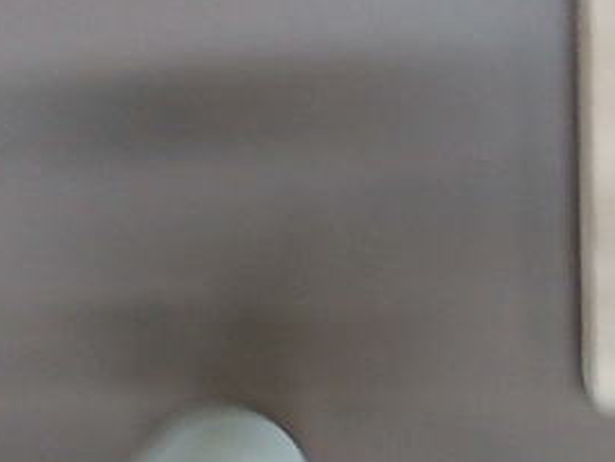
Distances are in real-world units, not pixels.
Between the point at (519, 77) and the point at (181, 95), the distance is 10.9 centimetres.
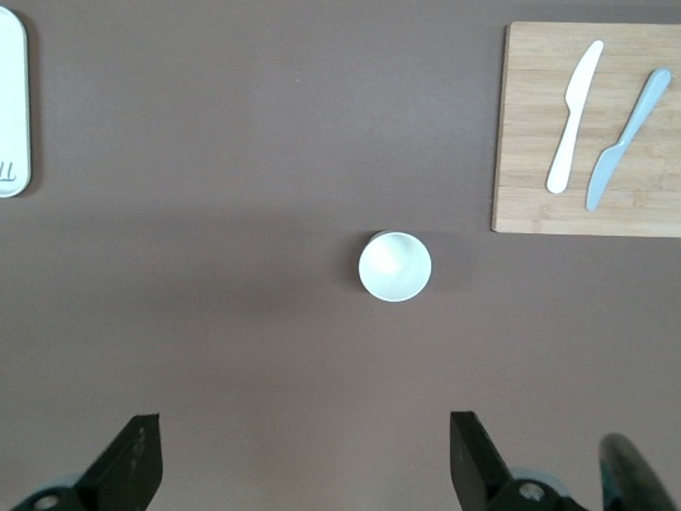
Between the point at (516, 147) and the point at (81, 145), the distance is 52.0 centimetres.
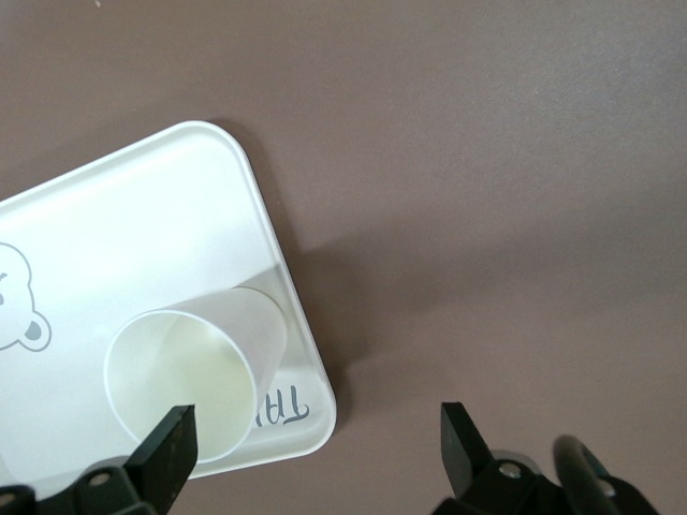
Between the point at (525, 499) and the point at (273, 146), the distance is 21.7 centimetres.
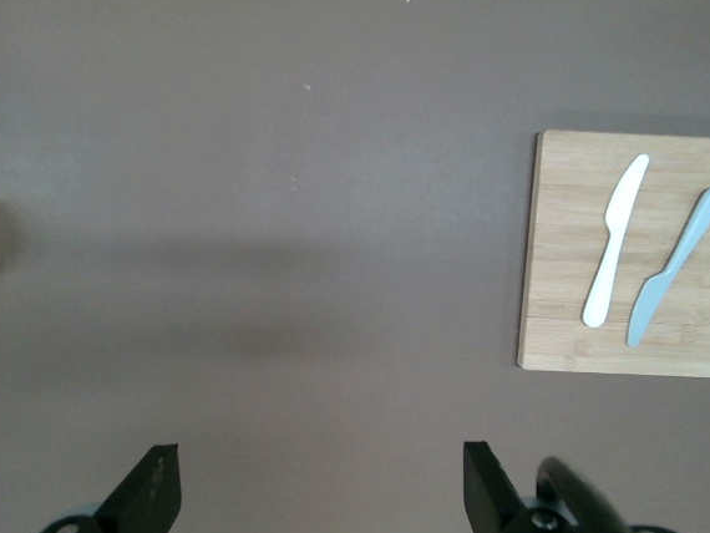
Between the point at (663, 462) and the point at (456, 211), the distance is 35.7 centimetres.
